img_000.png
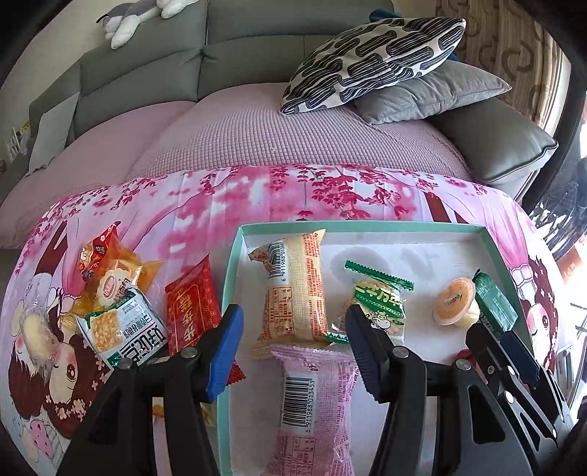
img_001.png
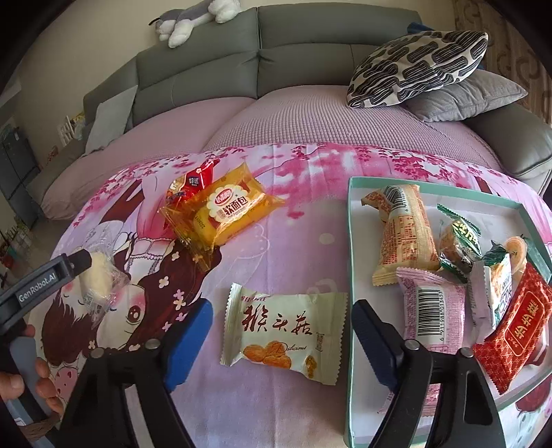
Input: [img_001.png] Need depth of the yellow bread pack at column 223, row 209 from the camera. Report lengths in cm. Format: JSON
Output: {"result_cm": 18.4}
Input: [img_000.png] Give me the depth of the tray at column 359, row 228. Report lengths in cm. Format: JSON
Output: {"result_cm": 20.5}
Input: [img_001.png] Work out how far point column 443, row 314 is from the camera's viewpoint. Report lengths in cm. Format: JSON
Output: {"result_cm": 9.6}
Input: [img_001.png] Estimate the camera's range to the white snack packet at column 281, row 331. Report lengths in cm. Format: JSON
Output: {"result_cm": 12.9}
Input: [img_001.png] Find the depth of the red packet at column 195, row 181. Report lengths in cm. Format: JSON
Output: {"result_cm": 21.3}
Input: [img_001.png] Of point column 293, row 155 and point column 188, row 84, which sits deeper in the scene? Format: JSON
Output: {"result": "point column 188, row 84"}
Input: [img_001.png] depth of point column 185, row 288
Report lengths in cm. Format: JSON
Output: {"result_cm": 18.0}
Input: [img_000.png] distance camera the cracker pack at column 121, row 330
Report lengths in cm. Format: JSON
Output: {"result_cm": 12.2}
